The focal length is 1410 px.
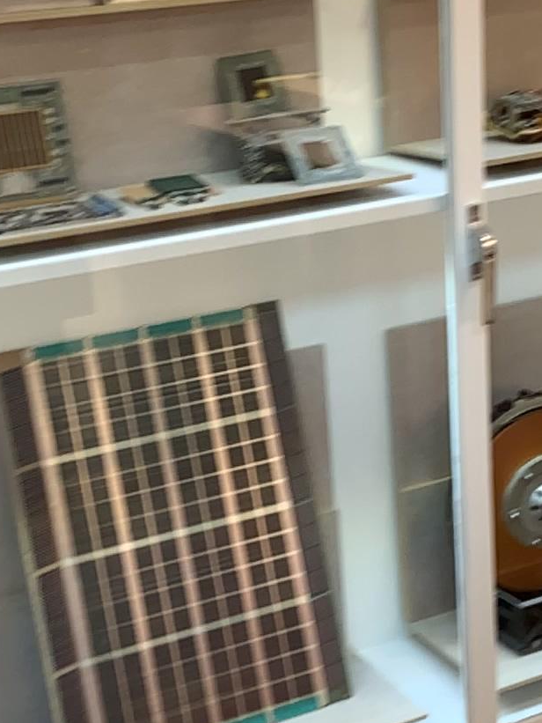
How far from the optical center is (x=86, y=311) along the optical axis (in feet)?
7.73

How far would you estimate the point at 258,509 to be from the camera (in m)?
2.47

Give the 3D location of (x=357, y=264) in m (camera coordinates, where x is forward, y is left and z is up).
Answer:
(2.58, -0.16, 0.18)

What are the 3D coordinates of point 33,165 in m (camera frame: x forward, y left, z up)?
(2.18, 0.37, 0.30)

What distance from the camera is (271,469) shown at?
2480mm

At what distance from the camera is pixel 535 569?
8.81 feet

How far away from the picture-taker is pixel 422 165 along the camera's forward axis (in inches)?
90.8

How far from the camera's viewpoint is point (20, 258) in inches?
76.9

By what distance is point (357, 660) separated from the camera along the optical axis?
275 cm

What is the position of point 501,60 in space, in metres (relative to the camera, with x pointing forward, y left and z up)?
(2.54, -0.42, 0.55)

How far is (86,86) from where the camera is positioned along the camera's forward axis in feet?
7.23

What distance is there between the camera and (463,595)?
2.35 m
